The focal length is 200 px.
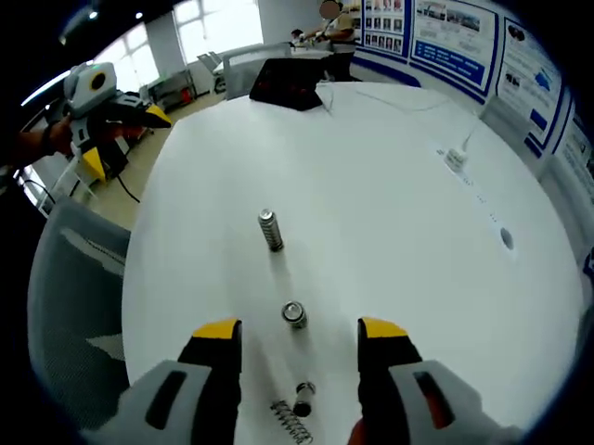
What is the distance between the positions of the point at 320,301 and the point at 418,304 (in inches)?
3.98

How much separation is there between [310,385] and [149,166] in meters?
2.650

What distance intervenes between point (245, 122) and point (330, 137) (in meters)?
0.206

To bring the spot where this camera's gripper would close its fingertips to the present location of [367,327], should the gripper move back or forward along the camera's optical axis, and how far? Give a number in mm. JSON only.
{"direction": "back", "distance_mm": 35}

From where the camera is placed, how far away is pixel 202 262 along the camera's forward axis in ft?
0.666

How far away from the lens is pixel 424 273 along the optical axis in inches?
7.00

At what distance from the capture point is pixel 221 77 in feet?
4.579

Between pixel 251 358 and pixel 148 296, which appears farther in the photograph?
pixel 148 296

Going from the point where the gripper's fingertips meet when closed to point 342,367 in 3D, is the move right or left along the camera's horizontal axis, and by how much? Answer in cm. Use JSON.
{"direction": "right", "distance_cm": 3.4}

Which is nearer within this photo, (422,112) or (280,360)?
(280,360)

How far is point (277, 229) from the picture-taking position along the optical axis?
179 mm

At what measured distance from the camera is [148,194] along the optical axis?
0.936 feet

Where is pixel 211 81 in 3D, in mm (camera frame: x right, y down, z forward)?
(-1896, -3165, 2928)

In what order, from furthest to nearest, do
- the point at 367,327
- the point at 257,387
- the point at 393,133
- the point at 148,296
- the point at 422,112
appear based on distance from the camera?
the point at 422,112, the point at 393,133, the point at 148,296, the point at 257,387, the point at 367,327

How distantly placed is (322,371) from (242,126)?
0.449 metres

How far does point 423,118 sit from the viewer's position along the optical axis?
38.4 cm

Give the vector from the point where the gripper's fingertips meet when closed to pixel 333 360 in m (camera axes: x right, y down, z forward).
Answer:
(0.025, 0.054, 0.017)

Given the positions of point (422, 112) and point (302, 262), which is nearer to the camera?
point (302, 262)

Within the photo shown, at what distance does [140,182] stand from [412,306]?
2.522 m

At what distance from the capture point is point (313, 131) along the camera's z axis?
337mm

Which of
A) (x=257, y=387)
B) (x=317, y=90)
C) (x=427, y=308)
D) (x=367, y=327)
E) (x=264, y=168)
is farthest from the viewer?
(x=317, y=90)

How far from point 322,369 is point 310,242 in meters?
0.130

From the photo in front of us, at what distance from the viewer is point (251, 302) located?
6.97 inches

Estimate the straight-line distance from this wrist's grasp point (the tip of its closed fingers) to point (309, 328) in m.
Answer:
0.045

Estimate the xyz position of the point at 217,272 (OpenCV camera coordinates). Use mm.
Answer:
(-90, 46, 196)

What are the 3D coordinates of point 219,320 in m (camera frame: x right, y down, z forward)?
(-0.080, 0.090, 0.167)

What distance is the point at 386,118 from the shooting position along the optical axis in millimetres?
369
